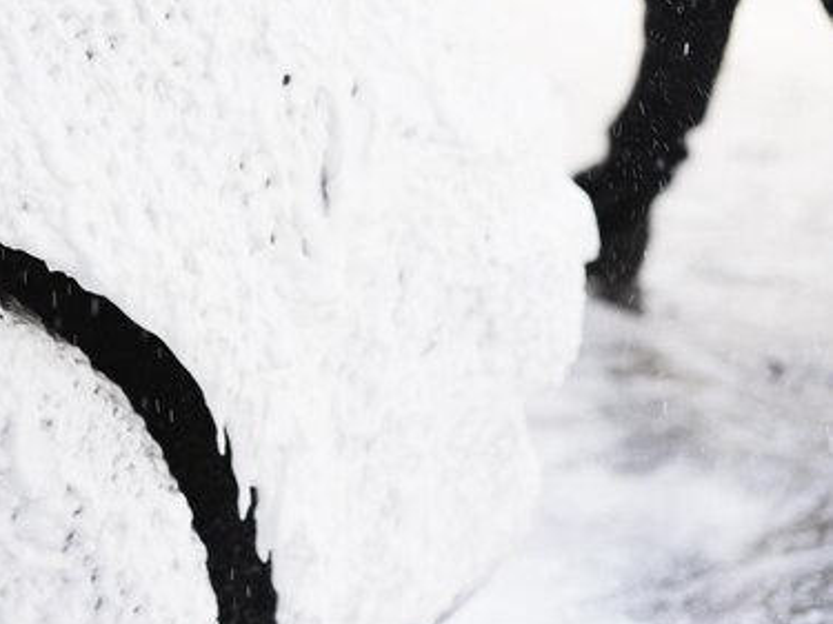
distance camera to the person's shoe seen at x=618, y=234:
4.18 m
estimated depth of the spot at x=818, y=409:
3.82 m
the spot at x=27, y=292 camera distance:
2.37 m
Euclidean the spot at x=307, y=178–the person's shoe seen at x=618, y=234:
1.84 m
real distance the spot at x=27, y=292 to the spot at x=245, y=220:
0.25 m
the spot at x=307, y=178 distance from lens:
2.47 m
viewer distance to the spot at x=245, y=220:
2.44 m
